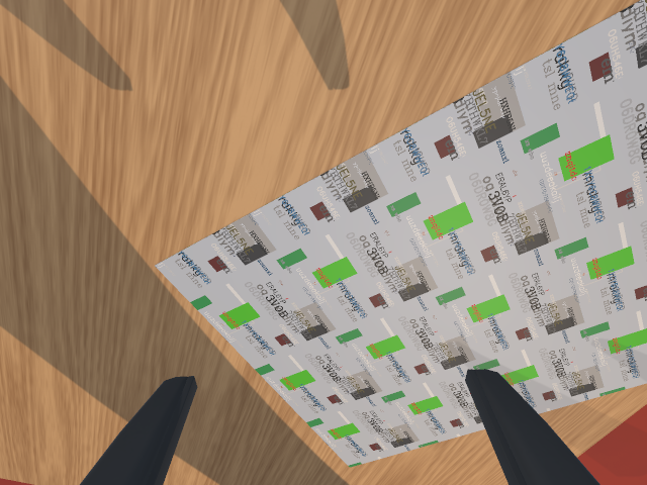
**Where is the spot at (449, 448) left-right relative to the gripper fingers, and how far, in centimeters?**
Probably 8.8 cm right.

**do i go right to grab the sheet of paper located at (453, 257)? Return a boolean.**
true

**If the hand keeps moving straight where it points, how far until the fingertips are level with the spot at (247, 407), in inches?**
I'd say 3.7 in.

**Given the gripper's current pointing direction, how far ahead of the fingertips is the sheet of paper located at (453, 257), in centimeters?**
The sheet of paper located at (453, 257): 8.7 cm.

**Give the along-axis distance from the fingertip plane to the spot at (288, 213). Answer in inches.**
Approx. 3.5 in.

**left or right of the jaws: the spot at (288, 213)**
The answer is left.

